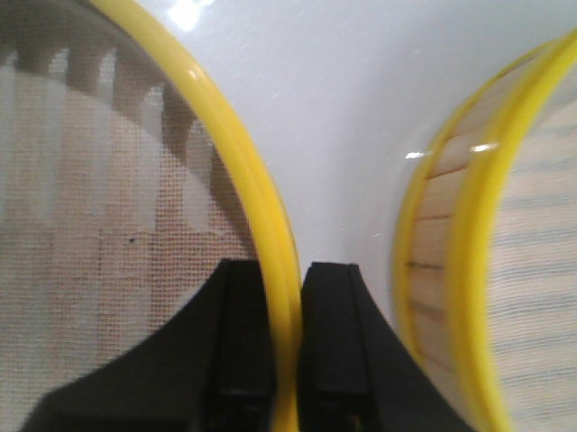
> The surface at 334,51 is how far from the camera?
Roughly 19.5 cm
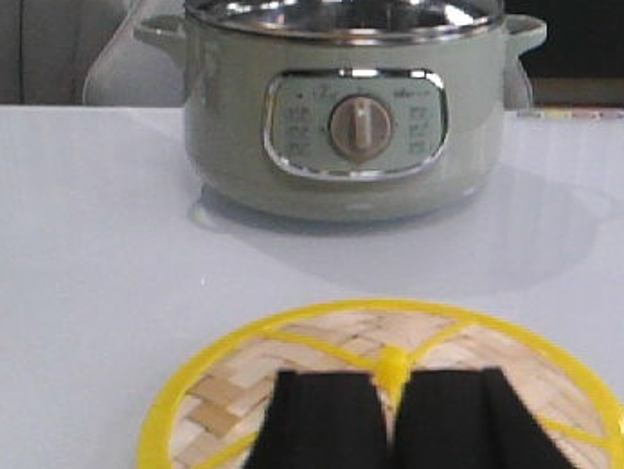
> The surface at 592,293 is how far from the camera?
Roughly 55.4 cm
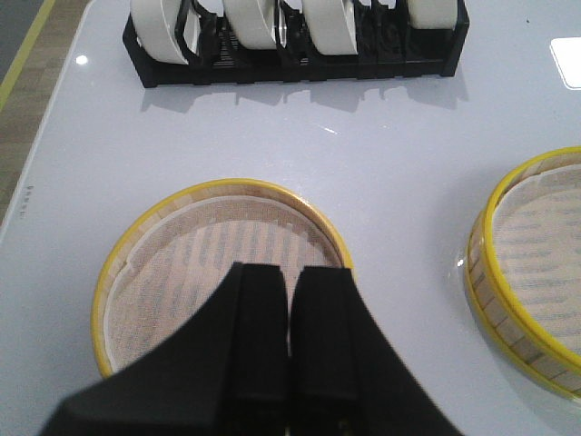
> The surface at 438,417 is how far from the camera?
Roughly 6.7 cm
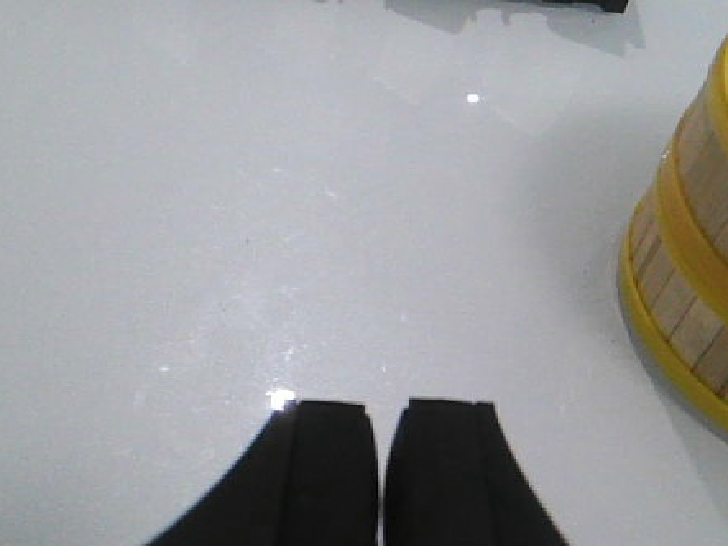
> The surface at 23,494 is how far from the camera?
Roughly 32.7 cm
